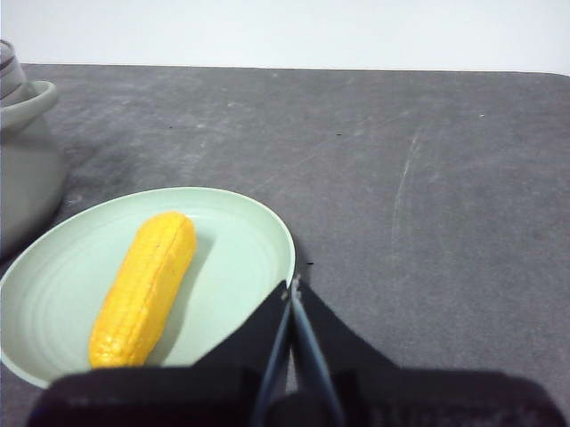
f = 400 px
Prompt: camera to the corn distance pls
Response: Approximately 10 inches

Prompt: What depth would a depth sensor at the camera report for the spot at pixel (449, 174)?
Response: Approximately 17 inches

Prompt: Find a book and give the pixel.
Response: Not in frame

